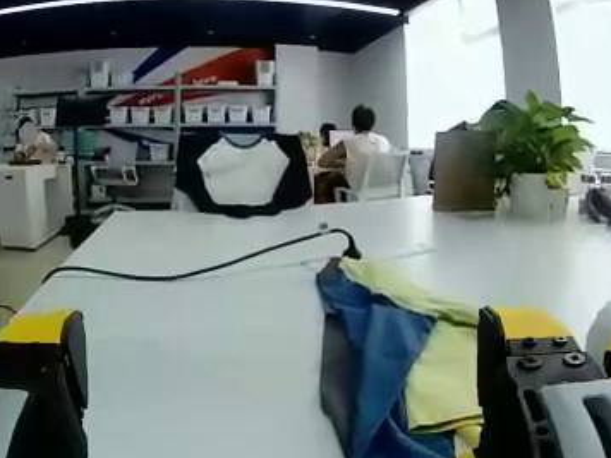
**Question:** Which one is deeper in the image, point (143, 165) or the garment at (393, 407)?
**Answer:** point (143, 165)

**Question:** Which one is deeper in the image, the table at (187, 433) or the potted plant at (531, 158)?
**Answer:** the potted plant

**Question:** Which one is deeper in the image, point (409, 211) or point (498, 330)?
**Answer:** point (409, 211)

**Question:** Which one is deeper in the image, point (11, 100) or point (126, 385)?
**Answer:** point (11, 100)

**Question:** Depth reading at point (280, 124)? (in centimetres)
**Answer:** 508.6 cm

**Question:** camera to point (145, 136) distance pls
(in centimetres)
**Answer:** 463.2 cm

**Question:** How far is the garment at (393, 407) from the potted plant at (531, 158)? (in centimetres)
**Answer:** 89.6 cm

